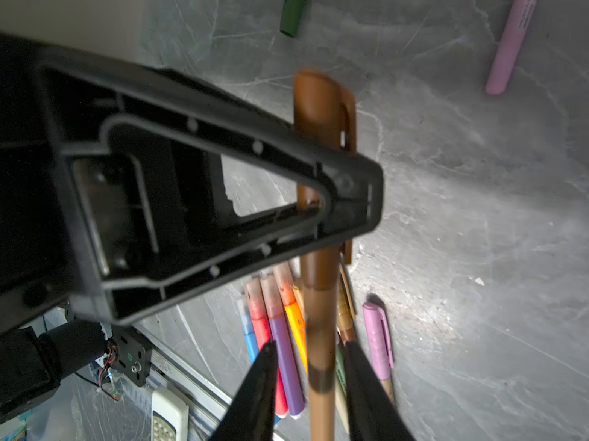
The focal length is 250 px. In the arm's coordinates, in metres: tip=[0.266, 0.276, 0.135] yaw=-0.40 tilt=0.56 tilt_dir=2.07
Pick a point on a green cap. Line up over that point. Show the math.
Green cap: pixel (292, 14)
Going straight down, the gripper lands at: (305, 353)
Gap right in the image ≈ -0.061 m
Gap up in the image ≈ 0.175 m
Image right, in the arm's axes = (cos(yaw), sin(yaw)) = (cos(-0.40), sin(-0.40)) = (0.921, -0.389)
Image up, in the arm's axes = (-sin(yaw), cos(yaw)) = (0.389, 0.921)
Move = gap right · image right + gap up · image up = -0.061 · (0.921, -0.389) + 0.175 · (0.389, 0.921) = (0.012, 0.185) m
Goal = tip + move = (0.266, 0.276) + (0.012, 0.185) = (0.278, 0.461) m
Distance to move = √(0.012² + 0.185²) = 0.185 m
Lined up to begin with (within 0.02 m)? 0.185 ≥ 0.02, so no
